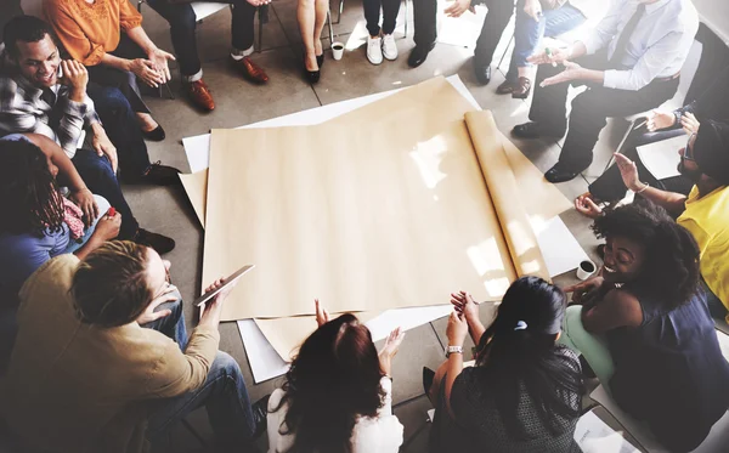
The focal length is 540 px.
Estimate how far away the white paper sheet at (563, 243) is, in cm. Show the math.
Endpoints: (533, 216), (554, 277)
Actual size ~ 33.6 cm
Size in pixels = sqrt((554 - 533)**2 + (277 - 216)**2) = 65 px
Distance from the camera = focal length * actual size / size in pixels = 540 * 33.6 / 65 = 279.1 cm
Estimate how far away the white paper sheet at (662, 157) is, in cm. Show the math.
Endpoints: (636, 150), (689, 136)
Actual size ~ 27.0 cm
Size in pixels = sqrt((689 - 636)**2 + (150 - 136)**2) = 55 px
Distance from the camera = focal length * actual size / size in pixels = 540 * 27.0 / 55 = 265.1 cm
